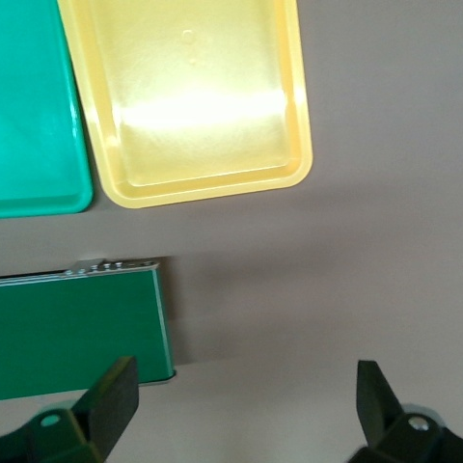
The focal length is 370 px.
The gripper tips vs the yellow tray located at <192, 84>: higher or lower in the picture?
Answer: Lower.
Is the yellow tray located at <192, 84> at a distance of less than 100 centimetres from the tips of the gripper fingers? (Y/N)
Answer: Y.
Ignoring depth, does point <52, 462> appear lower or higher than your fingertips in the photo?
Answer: Lower.
